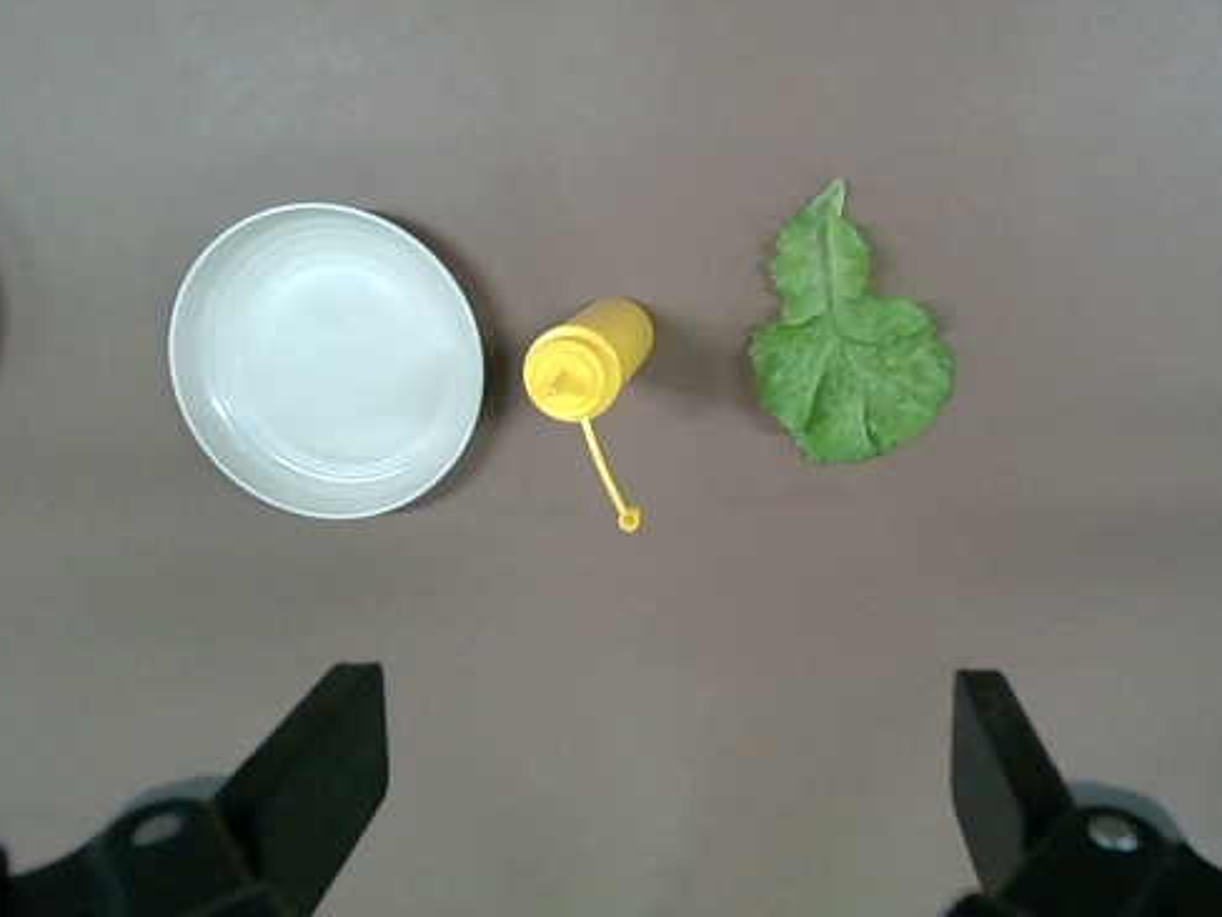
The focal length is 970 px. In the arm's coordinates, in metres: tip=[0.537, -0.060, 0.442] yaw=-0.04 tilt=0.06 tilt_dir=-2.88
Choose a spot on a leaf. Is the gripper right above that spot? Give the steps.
Leaf: pixel (855, 362)
Spot straight below the gripper: (757, 344)
Offset right in the image ≈ 0.058 m
Offset up in the image ≈ -0.011 m
Image right, in the arm's axes = (cos(yaw), sin(yaw)) = (cos(-0.04), sin(-0.04)) = (0.999, -0.040)
Image up, in the arm's axes = (-sin(yaw), cos(yaw)) = (0.040, 0.999)
Move = offset right × image right + offset up × image up = 0.058 × (0.999, -0.040) + (-0.011) × (0.040, 0.999) = (0.058, -0.013) m
New position = tip + move = (0.537, -0.060) + (0.058, -0.013) = (0.595, -0.073) m
Length of the move = √(0.058² + (-0.013)²) = 0.059 m
Lined up (within 0.02 m)? 0.059 ≥ 0.02, so no
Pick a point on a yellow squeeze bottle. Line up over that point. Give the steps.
Yellow squeeze bottle: pixel (582, 362)
Spot straight below the gripper: (757, 344)
Offset right in the image ≈ -0.077 m
Offset up in the image ≈ 0.011 m
Image right, in the arm's axes = (cos(yaw), sin(yaw)) = (cos(-0.04), sin(-0.04)) = (0.999, -0.040)
Image up, in the arm's axes = (-sin(yaw), cos(yaw)) = (0.040, 0.999)
Move = offset right × image right + offset up × image up = -0.077 × (0.999, -0.040) + 0.011 × (0.040, 0.999) = (-0.076, 0.014) m
New position = tip + move = (0.537, -0.060) + (-0.076, 0.014) = (0.461, -0.046) m
Length of the move = √((-0.076)² + 0.014²) = 0.077 m
Lined up already (within 0.02 m)? 0.077 ≥ 0.02, so no
